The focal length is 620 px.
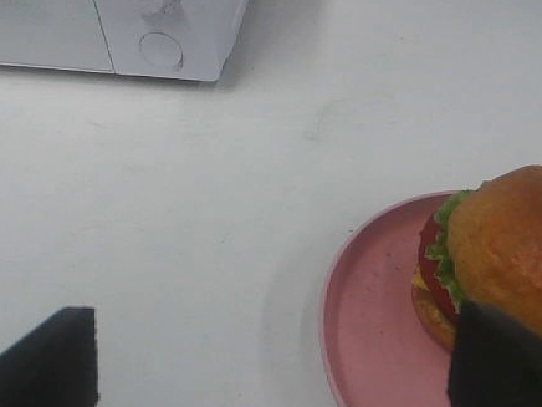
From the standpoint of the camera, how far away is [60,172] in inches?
19.23

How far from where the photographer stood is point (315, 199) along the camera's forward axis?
463 mm

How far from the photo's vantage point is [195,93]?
0.54m

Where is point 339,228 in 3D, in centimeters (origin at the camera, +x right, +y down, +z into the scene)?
(5.0, 1.8, 44.6)

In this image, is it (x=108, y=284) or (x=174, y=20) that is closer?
(x=108, y=284)

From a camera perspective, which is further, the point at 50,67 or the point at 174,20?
the point at 50,67

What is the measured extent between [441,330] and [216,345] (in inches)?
5.39

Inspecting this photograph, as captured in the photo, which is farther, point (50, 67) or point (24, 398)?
point (50, 67)

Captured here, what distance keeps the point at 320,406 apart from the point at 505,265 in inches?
5.44

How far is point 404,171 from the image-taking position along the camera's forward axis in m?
0.48

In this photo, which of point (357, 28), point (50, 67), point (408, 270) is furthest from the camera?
point (357, 28)

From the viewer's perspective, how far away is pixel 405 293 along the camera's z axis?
1.334ft

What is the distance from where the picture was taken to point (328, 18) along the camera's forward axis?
0.61 meters

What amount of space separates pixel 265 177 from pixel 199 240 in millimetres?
75

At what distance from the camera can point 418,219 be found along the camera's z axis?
1.394 ft

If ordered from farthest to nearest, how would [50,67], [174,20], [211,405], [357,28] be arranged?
[357,28] → [50,67] → [174,20] → [211,405]

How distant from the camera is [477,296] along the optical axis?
312 mm

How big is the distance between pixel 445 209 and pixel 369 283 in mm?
72

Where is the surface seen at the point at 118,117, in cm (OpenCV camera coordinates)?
(-12.9, -7.3, 52.7)

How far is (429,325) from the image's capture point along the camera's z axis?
368mm

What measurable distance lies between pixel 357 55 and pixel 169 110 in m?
0.18

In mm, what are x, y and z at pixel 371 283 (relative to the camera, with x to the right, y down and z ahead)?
(65, 52, 407)

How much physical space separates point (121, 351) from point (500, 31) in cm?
44.8
